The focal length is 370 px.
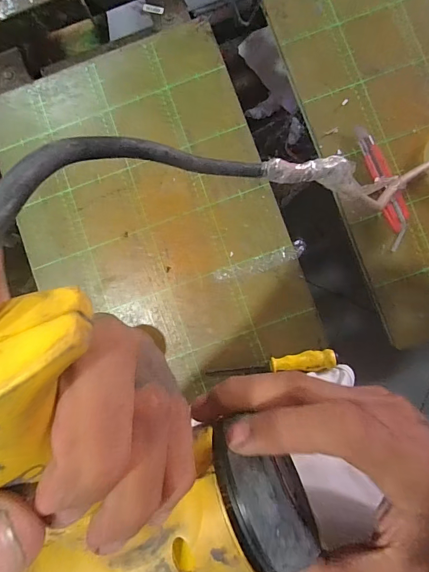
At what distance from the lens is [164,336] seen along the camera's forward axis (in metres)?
0.576

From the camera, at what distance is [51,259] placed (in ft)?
1.907

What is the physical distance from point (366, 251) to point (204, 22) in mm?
444

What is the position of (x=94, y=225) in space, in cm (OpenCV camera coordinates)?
(-19.2, -9.7, 58.3)

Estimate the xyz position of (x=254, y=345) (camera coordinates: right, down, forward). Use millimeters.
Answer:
(61, 91, 566)

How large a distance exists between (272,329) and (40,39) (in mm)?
614

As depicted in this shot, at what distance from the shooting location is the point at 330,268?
1.357 metres

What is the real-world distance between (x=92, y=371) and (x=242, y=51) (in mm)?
1399

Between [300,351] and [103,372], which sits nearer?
[103,372]

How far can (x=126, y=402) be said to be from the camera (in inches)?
3.96

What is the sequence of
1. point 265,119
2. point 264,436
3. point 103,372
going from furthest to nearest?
point 265,119 > point 264,436 > point 103,372

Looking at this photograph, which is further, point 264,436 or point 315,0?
point 315,0

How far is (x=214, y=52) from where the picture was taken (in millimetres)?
559

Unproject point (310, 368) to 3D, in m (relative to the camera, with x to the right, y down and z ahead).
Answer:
(0.138, 0.117, 0.533)

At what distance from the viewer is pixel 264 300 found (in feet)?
1.853

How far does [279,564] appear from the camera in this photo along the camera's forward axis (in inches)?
6.10

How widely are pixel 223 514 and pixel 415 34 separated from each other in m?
0.703

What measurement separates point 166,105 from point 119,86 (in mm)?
81

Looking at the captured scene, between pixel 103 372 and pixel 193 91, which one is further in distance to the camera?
pixel 193 91

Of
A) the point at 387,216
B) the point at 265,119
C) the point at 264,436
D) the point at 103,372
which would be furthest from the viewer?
the point at 265,119

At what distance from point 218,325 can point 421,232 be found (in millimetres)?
340

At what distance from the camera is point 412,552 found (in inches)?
6.70

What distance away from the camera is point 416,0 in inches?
21.39
